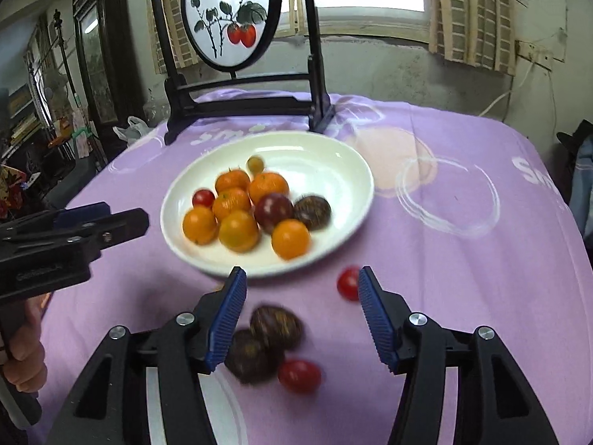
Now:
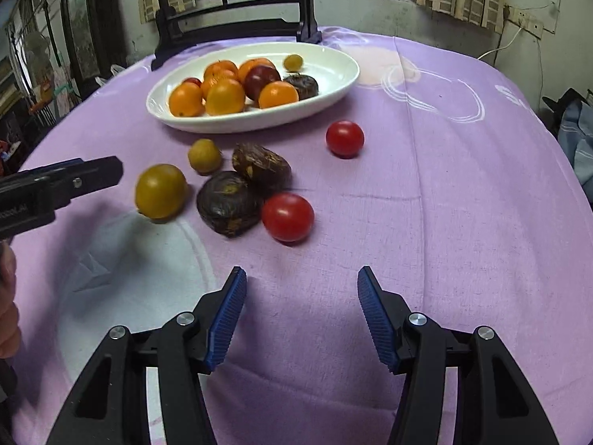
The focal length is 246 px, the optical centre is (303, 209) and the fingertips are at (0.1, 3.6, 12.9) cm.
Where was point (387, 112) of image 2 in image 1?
[400, 233]
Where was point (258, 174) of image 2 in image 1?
[273, 342]
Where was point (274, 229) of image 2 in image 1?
[287, 384]
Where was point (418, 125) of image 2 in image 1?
[430, 256]
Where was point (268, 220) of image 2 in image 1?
[282, 381]
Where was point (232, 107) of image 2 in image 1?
[245, 243]
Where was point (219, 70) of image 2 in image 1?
[231, 187]
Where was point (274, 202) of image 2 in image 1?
[288, 366]
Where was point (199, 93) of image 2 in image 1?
[212, 216]
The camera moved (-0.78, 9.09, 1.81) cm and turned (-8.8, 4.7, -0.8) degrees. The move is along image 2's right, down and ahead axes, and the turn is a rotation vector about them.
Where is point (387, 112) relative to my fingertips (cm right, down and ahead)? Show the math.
Same point in image 1: (400, 233)
Lens distortion: too large to triangulate
Depth by eye ≈ 23.3 cm
Right of the camera ≈ 8.9 cm
Down from the camera ≈ -10.3 cm
Offset = (right, down, depth) − fingertips = (8.9, -10.3, 23.3) − (0.1, 3.6, 12.9) = (8.8, -13.9, 10.4) cm
Would closing now pinch that exact spot? no
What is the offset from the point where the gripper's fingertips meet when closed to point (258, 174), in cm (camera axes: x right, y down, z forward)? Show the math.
Same point in image 1: (273, 342)
Lens distortion: too large to triangulate
Depth by eye ≈ 14.6 cm
Right of the camera = (x − centre x) × depth / focal length = (258 − 303) × 14.6 / 246 = -2.7 cm
Down from the camera = (y − centre y) × depth / focal length = (174 − 209) × 14.6 / 246 = -2.1 cm
Offset = (right, down, depth) − fingertips = (-2.7, -2.1, 14.6) − (0.1, 3.6, 12.9) = (-2.8, -5.7, 1.7) cm
Would closing now pinch that exact spot? no
